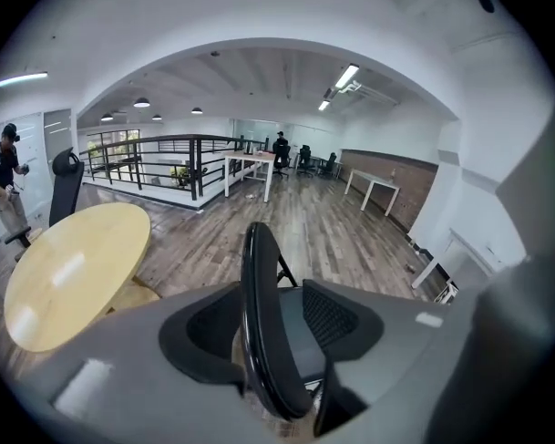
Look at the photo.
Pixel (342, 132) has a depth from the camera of 517.4 centimetres.
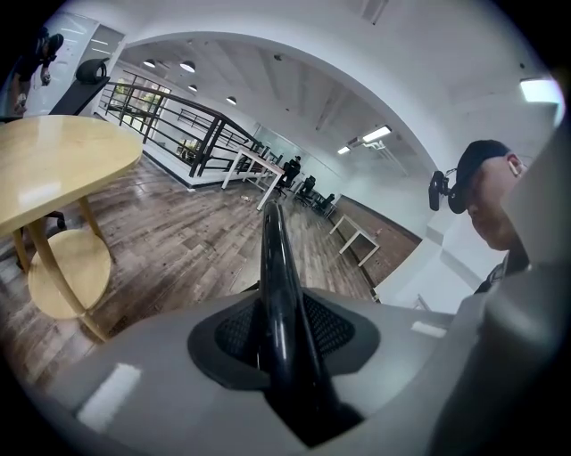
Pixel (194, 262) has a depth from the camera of 83.7 centimetres.
